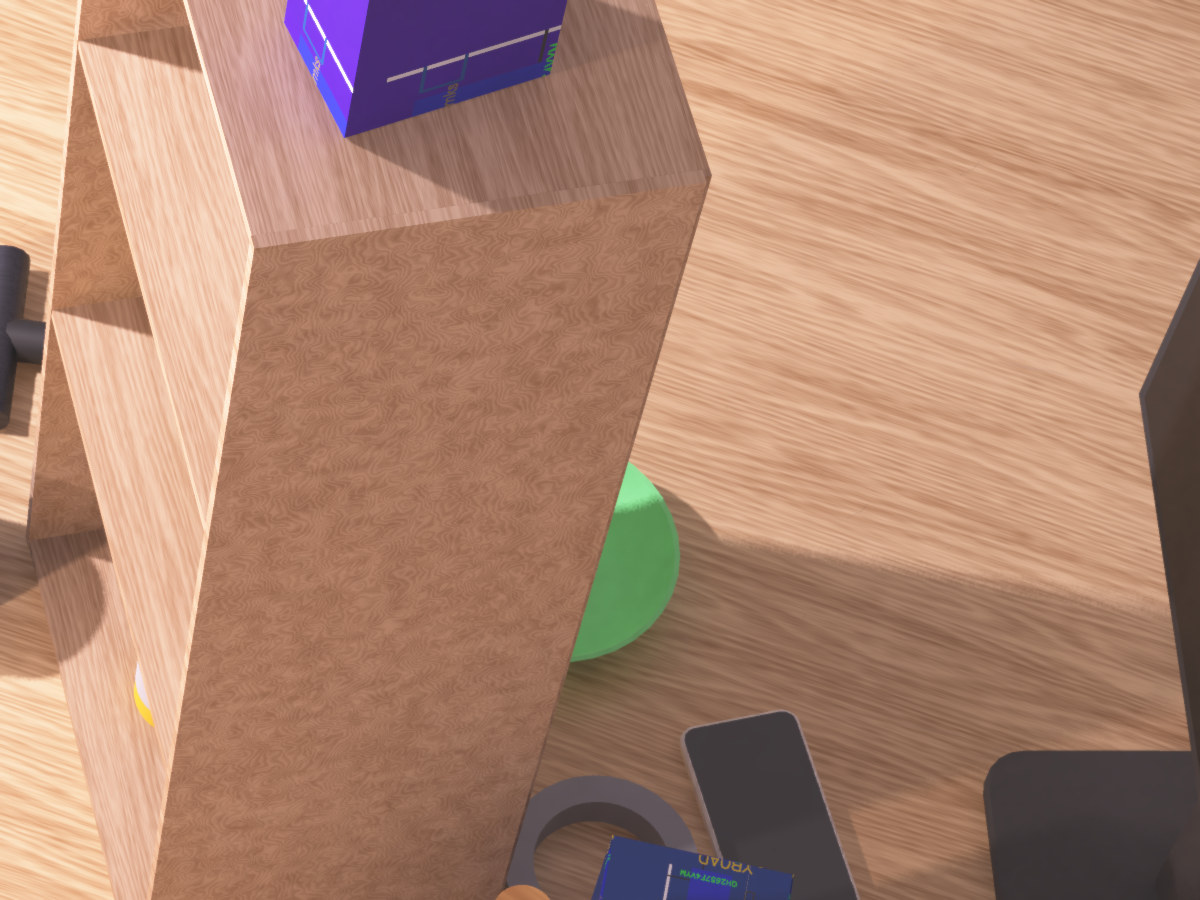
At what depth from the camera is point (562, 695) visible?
287.2 cm

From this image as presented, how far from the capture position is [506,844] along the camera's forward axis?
270.0 centimetres

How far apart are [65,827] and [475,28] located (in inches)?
31.53

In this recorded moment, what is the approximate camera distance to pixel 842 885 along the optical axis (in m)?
2.826

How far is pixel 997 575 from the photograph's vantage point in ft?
9.690

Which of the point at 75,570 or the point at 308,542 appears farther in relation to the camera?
the point at 75,570

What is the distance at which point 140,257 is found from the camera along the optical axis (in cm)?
239.5

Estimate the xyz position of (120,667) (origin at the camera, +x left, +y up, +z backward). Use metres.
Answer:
(0.266, -0.121, -2.833)

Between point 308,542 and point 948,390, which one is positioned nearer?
point 308,542

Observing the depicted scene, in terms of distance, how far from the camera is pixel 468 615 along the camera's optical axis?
8.063ft

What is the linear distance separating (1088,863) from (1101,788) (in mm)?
49

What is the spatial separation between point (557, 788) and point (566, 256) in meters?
0.680

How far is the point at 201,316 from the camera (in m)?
2.383

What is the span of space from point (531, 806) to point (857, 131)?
0.526m

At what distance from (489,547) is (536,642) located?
0.113 meters

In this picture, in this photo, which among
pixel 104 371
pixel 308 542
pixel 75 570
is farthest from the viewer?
pixel 75 570

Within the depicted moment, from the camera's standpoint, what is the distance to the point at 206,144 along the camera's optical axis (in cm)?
243.3

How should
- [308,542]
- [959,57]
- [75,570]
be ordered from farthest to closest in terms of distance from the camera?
[959,57]
[75,570]
[308,542]

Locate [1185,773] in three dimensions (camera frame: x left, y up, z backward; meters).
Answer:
(-0.332, -0.183, -2.892)

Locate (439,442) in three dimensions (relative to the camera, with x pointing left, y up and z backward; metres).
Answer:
(0.072, 0.003, -2.301)

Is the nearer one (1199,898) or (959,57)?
(1199,898)

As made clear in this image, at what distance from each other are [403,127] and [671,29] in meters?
0.977

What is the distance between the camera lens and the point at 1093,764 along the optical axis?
288.7 cm
